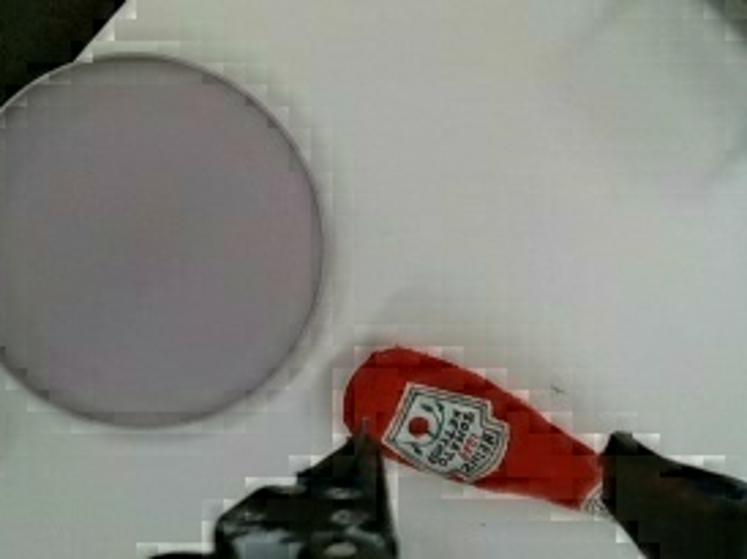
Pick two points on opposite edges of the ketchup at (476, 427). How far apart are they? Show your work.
Physical size ~ 7.0 cm
Opposite edges: (456, 481), (494, 381)
Apparent size = sqrt((494 - 456)**2 + (481 - 381)**2) = 107 px
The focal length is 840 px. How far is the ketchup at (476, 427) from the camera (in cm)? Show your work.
Depth = focal length * physical size / apparent size = 840 * 7.0 / 107 = 55.0 cm
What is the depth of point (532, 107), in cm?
59.0
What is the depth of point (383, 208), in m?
0.58
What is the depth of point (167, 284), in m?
0.56
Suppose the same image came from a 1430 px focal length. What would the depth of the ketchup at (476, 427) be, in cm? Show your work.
Depth = focal length * physical size / apparent size = 1430 * 7.0 / 107 = 93.6 cm
